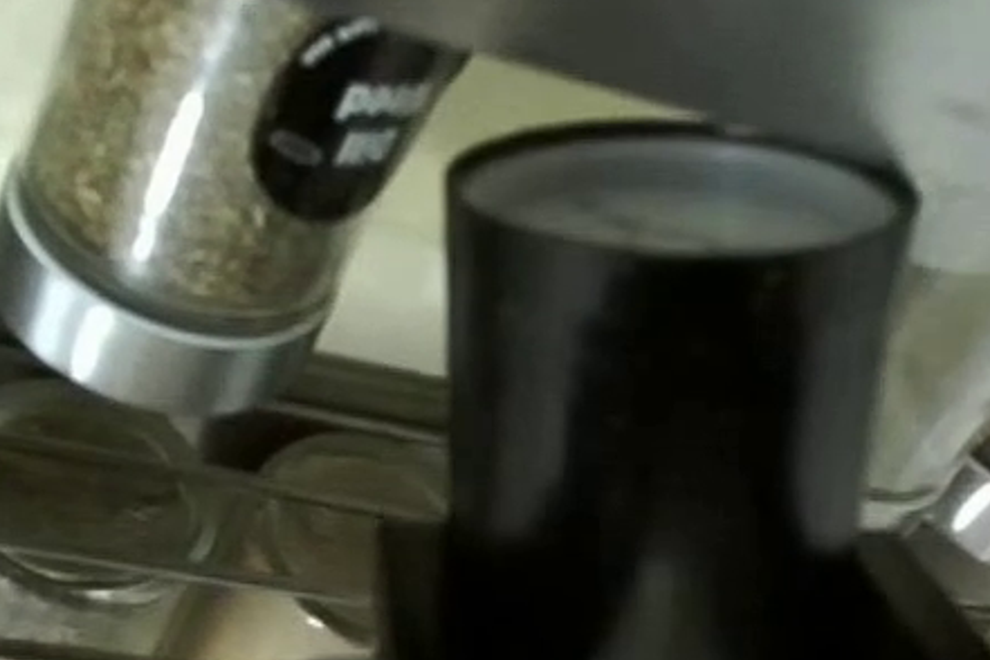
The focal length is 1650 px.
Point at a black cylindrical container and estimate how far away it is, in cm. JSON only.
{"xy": [676, 252], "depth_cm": 13.0}
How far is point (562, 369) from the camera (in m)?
0.137
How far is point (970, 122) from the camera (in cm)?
14.0
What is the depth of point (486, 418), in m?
0.145
